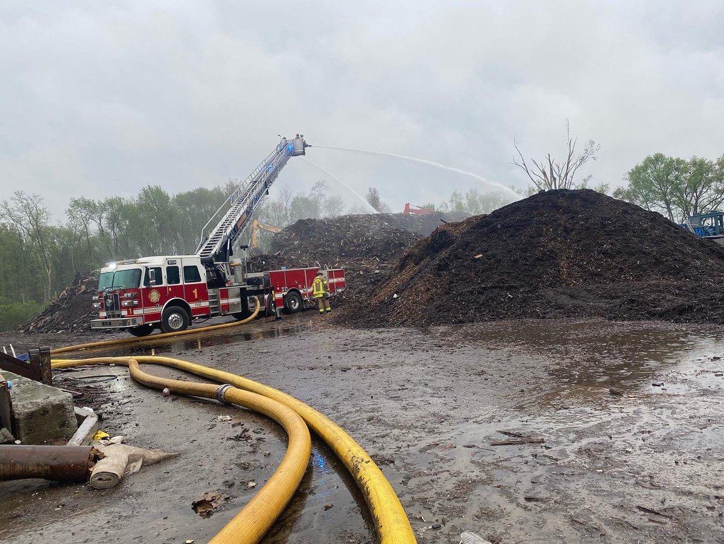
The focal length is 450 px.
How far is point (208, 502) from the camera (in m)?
2.932
